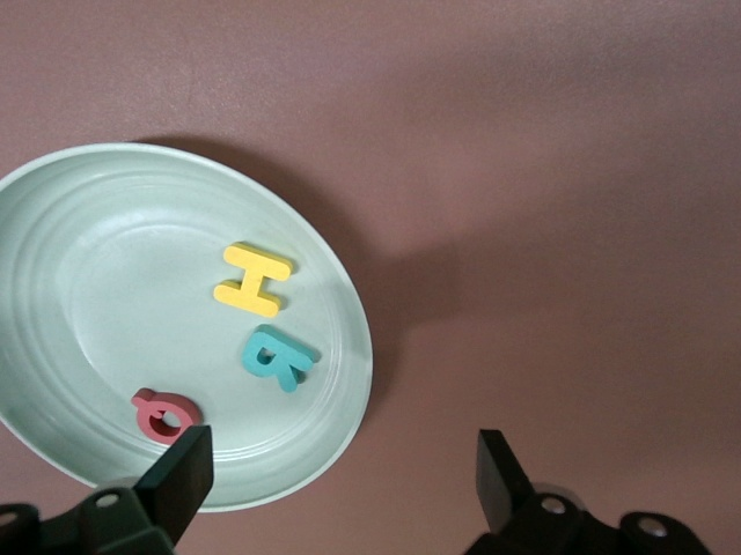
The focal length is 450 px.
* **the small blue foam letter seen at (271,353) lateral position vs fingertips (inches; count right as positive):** -1.7
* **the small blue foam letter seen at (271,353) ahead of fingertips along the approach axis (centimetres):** 7.2
